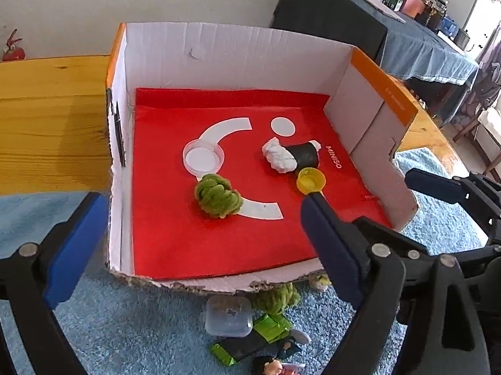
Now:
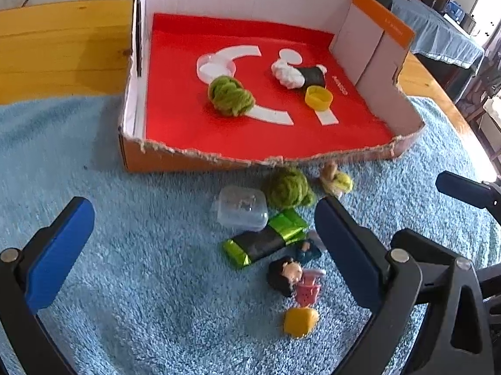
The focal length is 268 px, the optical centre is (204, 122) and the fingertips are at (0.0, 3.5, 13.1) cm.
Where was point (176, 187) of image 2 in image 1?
[166, 295]
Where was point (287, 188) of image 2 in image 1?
[271, 300]
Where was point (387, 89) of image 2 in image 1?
[384, 166]
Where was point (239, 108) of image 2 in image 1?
[226, 213]
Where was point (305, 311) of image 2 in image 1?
out of view
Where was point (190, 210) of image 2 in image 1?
[179, 317]
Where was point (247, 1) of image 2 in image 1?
[237, 70]
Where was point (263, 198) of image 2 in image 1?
[249, 304]
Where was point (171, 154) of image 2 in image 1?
[158, 287]
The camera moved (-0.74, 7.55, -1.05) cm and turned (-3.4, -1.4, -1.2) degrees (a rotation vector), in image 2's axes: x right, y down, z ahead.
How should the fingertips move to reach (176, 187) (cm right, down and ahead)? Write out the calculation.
In image 1: (166, 295)
Lens distortion: too large to triangulate
Estimated depth ~ 19.4 cm
Right of the camera = (x - centre x) * depth / focal length = (176 - 204) * 19.4 / 268 = -2.0 cm
Down from the camera = (y - centre y) * depth / focal length = (187 - 122) * 19.4 / 268 = 4.7 cm
Offset = (right, down, depth) - fingertips = (-2.0, 4.7, 19.4) - (0.0, 3.5, 13.1) = (-2.0, 1.2, 6.3) cm
Would closing now pinch that exact spot? no
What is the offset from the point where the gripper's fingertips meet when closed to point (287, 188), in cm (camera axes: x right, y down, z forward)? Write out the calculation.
In image 1: (271, 300)
Lens distortion: too large to triangulate
Estimated depth ~ 17.5 cm
Right of the camera ~ 5.8 cm
Down from the camera ~ 4.6 cm
Offset = (right, down, depth) - fingertips = (5.8, 4.6, 17.5) - (0.0, 3.5, 13.1) = (5.8, 1.1, 4.4) cm
Would closing now pinch that exact spot? no
